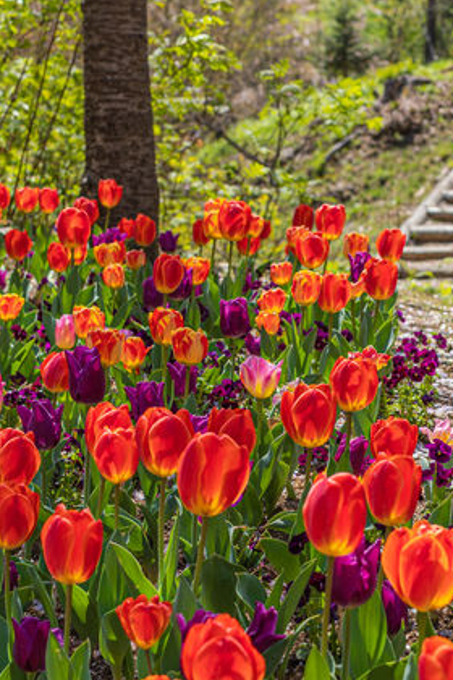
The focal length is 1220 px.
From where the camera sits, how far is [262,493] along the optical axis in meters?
2.91

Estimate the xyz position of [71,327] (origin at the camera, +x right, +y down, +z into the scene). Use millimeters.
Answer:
(-409, -32, 3259)

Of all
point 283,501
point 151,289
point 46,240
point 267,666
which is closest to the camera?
point 267,666

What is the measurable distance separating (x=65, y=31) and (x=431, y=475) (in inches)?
212

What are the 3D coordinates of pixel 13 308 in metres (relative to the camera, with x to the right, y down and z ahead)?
(-0.60, -0.09, 3.46)

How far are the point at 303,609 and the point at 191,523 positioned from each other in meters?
0.34

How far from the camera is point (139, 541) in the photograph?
8.06ft

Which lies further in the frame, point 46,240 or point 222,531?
point 46,240

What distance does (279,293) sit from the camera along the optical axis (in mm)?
3459

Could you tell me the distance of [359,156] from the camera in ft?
43.7

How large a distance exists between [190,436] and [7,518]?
1.19 ft

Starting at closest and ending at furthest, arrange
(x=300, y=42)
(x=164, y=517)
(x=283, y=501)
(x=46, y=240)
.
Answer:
(x=164, y=517) < (x=283, y=501) < (x=46, y=240) < (x=300, y=42)

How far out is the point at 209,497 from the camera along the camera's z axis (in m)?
2.01

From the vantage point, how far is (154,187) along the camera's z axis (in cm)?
558

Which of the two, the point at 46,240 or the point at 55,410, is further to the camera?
the point at 46,240

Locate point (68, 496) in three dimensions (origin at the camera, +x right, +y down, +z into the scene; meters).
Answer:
(-0.42, 0.42, 3.25)

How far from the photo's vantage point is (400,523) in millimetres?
2117

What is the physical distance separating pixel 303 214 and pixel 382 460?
228cm

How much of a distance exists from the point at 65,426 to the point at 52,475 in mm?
167

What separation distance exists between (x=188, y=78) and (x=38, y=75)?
0.88 meters

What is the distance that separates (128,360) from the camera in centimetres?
297

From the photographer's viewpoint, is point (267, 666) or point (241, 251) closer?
point (267, 666)

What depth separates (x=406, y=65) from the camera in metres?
15.9
